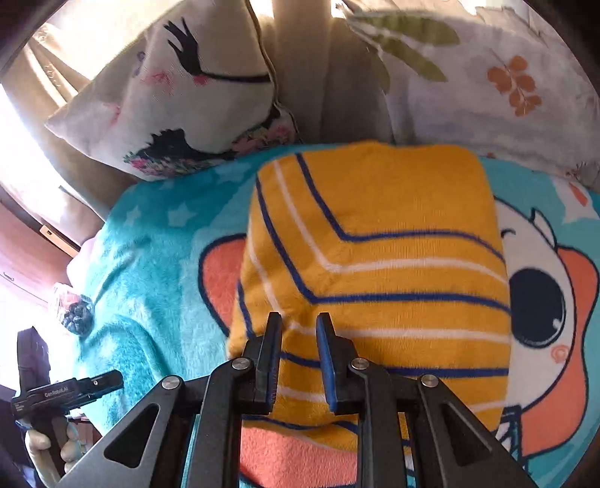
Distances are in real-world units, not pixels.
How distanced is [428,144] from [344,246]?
0.780 ft

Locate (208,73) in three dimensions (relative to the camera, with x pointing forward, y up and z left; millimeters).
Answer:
(150, 169, 81)

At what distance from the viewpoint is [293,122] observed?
29.7cm

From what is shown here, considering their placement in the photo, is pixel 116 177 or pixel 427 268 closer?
pixel 427 268

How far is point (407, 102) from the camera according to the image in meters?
0.202

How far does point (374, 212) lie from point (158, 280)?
0.880 feet

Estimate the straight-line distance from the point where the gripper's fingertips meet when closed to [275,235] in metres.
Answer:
0.055

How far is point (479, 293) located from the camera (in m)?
0.096

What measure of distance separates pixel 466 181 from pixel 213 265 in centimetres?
25.7

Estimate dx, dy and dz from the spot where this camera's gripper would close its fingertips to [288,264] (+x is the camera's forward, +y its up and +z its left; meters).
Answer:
(0.008, 0.033, 0.006)

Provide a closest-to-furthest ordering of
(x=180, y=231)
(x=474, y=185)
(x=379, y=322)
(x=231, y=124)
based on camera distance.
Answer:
(x=379, y=322) < (x=474, y=185) < (x=231, y=124) < (x=180, y=231)

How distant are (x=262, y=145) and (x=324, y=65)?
14.1cm

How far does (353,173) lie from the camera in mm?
155

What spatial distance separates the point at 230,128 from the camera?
236mm

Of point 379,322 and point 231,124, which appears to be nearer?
point 379,322

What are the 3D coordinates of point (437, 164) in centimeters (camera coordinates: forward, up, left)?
(14.5, 7.3, -11.0)

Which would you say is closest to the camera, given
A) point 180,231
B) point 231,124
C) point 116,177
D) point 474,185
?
point 474,185

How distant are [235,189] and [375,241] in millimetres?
222

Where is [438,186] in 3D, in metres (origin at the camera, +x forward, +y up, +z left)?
(0.135, 0.050, -0.100)

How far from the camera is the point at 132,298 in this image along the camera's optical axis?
26.0cm

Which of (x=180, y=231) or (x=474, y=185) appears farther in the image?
(x=180, y=231)

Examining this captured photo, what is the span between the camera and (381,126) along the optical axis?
267 millimetres

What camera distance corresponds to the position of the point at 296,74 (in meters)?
0.223

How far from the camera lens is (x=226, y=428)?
0.146ft

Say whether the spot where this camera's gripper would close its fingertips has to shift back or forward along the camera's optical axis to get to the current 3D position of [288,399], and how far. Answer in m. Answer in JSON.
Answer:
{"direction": "back", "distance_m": 0.035}

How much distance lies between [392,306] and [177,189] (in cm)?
36.3

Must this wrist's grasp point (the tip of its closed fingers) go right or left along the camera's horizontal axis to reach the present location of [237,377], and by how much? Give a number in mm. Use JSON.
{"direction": "left", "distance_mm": 20}
